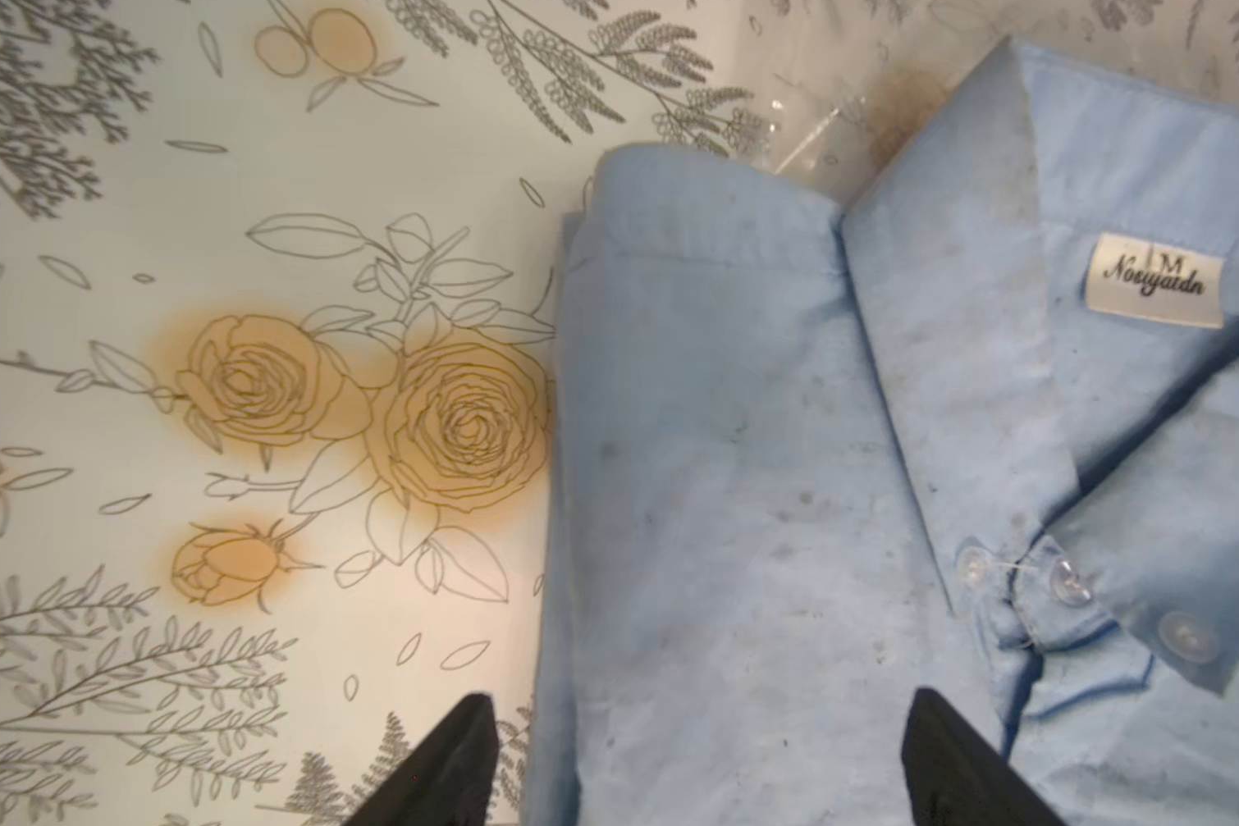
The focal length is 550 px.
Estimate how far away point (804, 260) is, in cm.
14.9
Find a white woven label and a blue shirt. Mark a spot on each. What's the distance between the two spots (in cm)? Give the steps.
White woven label: at (1156, 282), depth ≈ 17.7 cm
Blue shirt: at (899, 474), depth ≈ 15.5 cm
Difference across the image ≈ 10.6 cm
Depth difference = 17.7 - 15.5 = 2.2 cm
Distance = √(difference across the image² + depth difference²) = √(10.6² + 2.2²) = 10.8 cm
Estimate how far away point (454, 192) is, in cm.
12.3
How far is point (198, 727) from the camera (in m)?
0.128
